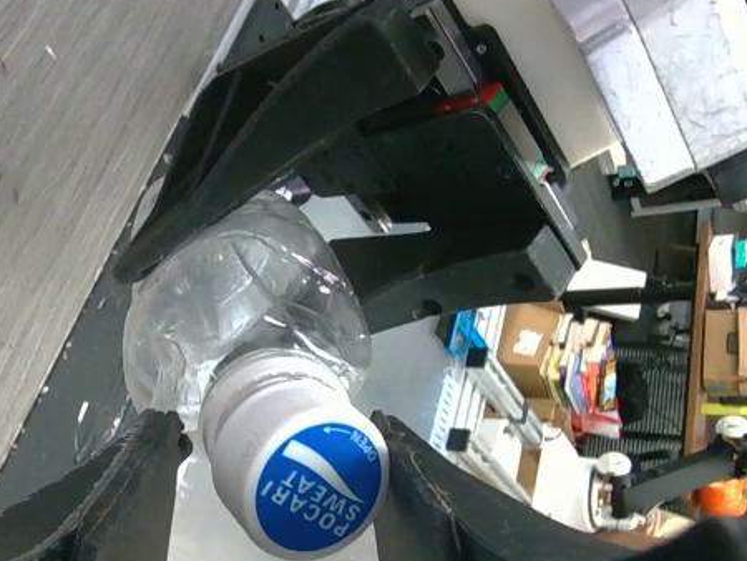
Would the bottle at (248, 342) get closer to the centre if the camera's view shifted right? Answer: No
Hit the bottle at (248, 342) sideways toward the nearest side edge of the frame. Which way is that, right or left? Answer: Left
